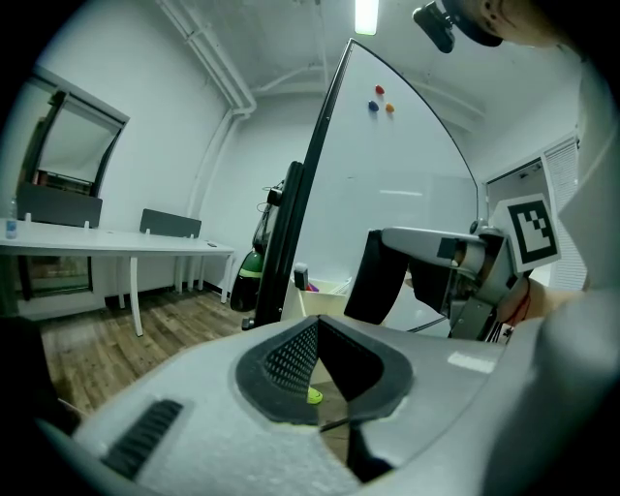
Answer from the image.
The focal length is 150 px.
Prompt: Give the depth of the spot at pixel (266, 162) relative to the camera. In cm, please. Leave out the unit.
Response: 178.2

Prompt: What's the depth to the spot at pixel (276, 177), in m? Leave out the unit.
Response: 1.777

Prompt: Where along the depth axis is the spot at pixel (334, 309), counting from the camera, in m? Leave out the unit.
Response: 0.192

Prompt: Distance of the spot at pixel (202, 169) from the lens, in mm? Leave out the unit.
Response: 1547

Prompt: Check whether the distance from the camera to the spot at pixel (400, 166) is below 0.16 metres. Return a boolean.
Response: False

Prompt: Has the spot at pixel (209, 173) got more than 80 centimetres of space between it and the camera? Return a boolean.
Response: True

